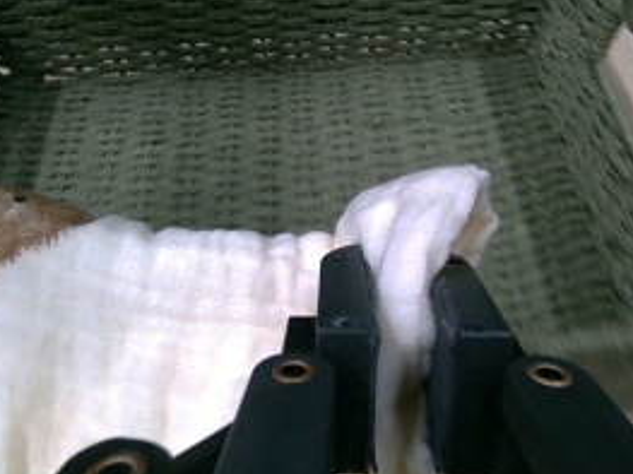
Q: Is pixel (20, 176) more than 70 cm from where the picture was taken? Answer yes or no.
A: No
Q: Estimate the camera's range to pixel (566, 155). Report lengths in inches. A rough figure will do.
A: Roughly 13 in from the viewpoint.
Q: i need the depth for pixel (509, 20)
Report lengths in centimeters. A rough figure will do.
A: Somewhere near 35 cm.
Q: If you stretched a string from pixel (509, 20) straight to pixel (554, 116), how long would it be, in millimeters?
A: ~76 mm
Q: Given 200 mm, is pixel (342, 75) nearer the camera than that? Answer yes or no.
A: No
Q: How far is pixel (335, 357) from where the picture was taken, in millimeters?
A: The camera is 71 mm from pixel (335, 357).
